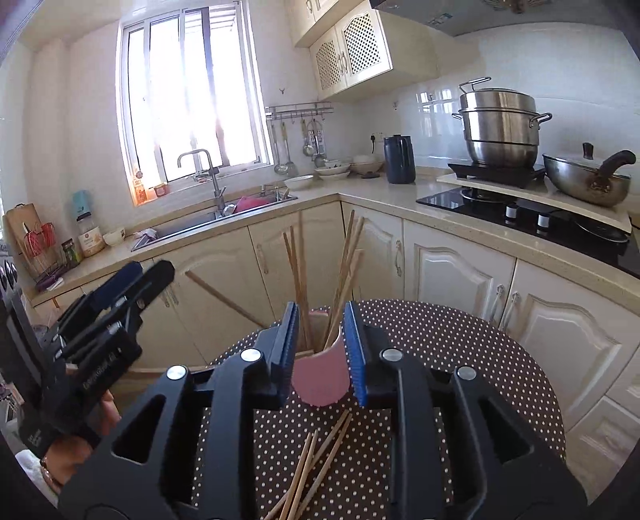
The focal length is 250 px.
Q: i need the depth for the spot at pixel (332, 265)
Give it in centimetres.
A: 120.3 centimetres from the camera.
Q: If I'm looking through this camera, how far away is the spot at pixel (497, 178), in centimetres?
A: 56.3 centimetres.
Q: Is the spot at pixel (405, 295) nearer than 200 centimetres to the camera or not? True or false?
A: True
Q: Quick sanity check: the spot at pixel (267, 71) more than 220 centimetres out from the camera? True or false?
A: False
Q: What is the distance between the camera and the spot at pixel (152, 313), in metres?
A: Approximately 0.869 metres.
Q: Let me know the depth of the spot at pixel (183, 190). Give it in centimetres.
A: Maybe 129.9 centimetres.
